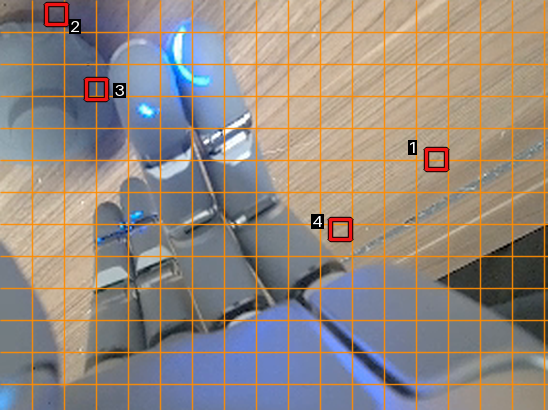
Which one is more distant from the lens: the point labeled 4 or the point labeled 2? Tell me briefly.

The point labeled 4 is more distant.

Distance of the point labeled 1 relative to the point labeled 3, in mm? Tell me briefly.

Around 282mm, point to point.

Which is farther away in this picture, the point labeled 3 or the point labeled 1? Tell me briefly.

I think the point labeled 1.

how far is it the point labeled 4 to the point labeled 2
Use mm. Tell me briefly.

Just about 302mm.

